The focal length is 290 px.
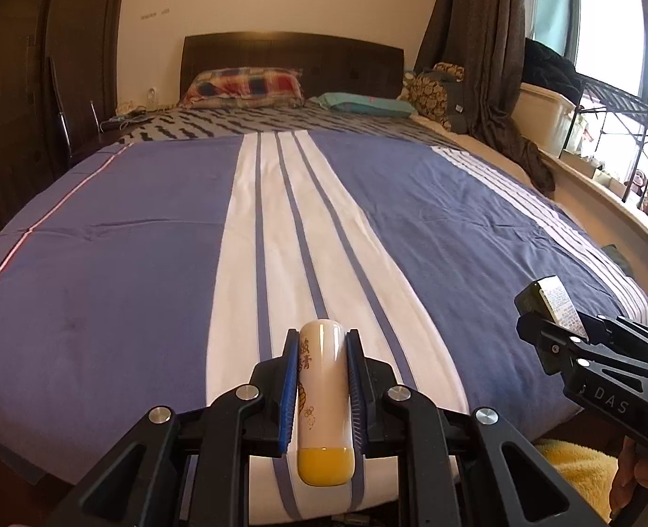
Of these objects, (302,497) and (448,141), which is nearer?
(302,497)

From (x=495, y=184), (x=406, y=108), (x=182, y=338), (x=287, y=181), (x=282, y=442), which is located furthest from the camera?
(x=406, y=108)

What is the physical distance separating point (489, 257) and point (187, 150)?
0.714m

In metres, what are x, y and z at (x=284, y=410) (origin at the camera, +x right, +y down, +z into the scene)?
(-0.011, 0.040, 0.071)

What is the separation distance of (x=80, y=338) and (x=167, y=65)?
77.21 inches

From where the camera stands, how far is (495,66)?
101.5 cm

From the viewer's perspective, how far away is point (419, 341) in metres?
0.233

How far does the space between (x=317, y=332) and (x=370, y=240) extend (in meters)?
0.269

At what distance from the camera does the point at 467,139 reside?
124.5 cm

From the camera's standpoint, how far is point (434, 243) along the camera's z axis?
37.0 cm

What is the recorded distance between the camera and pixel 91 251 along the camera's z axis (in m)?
0.292

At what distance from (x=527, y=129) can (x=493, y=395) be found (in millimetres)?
1461

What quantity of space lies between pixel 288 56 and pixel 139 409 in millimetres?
1912

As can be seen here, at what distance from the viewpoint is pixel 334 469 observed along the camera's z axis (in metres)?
0.072

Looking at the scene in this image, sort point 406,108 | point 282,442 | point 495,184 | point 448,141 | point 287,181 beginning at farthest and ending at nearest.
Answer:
point 406,108, point 448,141, point 495,184, point 287,181, point 282,442

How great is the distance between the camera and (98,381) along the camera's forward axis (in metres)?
0.167

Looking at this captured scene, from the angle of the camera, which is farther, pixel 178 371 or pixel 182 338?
pixel 182 338

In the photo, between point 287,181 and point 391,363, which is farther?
point 287,181

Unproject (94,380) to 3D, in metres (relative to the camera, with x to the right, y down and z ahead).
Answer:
(-0.189, 0.095, 0.167)

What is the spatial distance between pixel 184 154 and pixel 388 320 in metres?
0.633

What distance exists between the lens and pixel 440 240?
1.240 ft

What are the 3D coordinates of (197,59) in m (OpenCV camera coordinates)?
(-0.790, -1.270, 1.341)

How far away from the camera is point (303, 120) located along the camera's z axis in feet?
3.441
